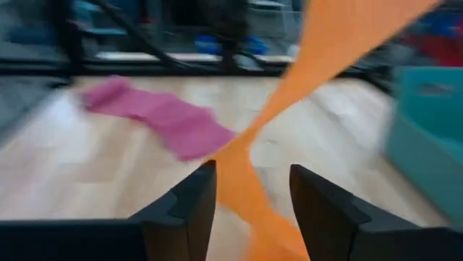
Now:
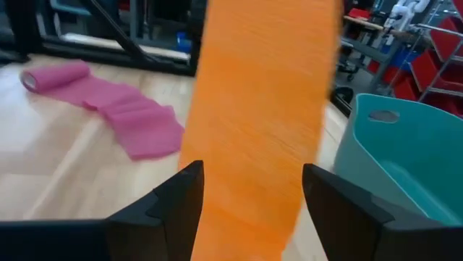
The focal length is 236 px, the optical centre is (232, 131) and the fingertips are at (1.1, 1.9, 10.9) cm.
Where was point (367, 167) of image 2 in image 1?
[425, 146]
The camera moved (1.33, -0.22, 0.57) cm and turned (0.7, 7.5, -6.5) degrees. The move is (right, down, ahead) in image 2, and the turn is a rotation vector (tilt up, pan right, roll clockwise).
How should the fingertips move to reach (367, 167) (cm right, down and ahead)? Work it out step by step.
Same point in image 1: (425, 146)
Lens distortion: small
Without the rotation = (425, 146) rotated by (-0.7, -7.5, 6.5) degrees = (376, 166)
Shift in x = 376 - 367 = 9 px, too small to triangulate
Estimated depth ≈ 29.6 cm
Right of the camera ≈ 17.1 cm
Down from the camera ≈ 4.5 cm
Offset = (right, down, depth) - fingertips = (17.1, 4.5, 29.6) - (1.1, 1.9, 10.9) = (16.0, 2.6, 18.7) cm
If I closed now, would that point be between the fingertips? no
